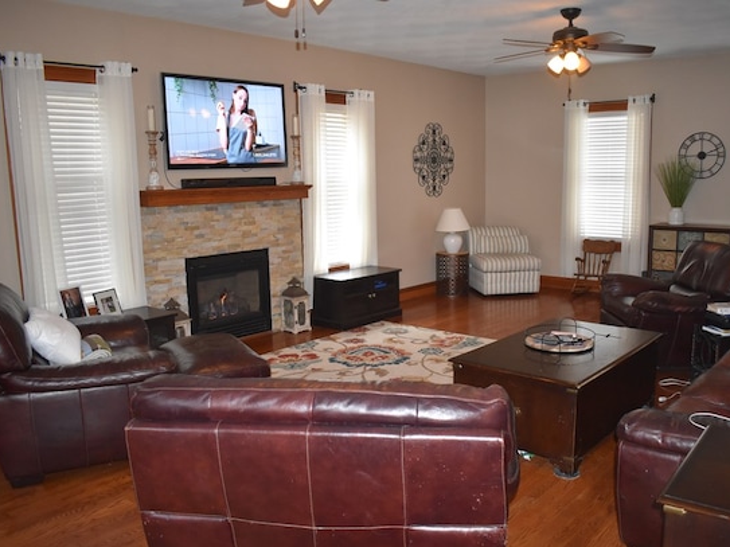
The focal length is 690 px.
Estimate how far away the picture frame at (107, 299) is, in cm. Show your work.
Edges: (103, 289), (110, 314)
Physical size ≈ 19.6 cm
Size in pixels = √((110 - 103)² + (314 - 289)²) = 26 px
Distance from the camera = focal length · physical size / size in pixels = 690 · 19.6 / 26 = 520.2 cm
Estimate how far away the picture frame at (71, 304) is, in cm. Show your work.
Edges: (69, 287), (77, 318)
Physical size ≈ 23.2 cm
Size in pixels = √((77 - 69)² + (318 - 287)²) = 32 px
Distance from the camera = focal length · physical size / size in pixels = 690 · 23.2 / 32 = 500.2 cm
